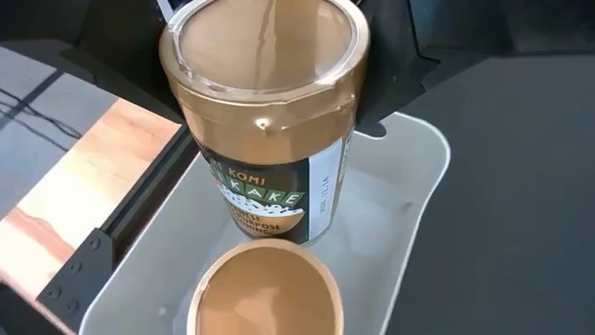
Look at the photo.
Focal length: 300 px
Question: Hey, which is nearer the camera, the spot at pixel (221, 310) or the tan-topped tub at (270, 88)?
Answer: The tan-topped tub at (270, 88).

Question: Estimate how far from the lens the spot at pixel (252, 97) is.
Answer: 7.1 cm.

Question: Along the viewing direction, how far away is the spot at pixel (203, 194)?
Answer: 20.5 cm.

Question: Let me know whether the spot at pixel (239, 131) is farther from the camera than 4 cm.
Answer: Yes.

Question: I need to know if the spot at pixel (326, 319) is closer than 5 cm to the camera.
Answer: No.

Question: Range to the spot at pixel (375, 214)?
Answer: 24.1 cm.

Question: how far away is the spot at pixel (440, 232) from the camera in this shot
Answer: 23.3 cm.

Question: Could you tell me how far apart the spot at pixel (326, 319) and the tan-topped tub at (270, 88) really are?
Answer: 8.7 cm.

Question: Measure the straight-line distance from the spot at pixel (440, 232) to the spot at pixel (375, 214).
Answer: 5.0 cm.

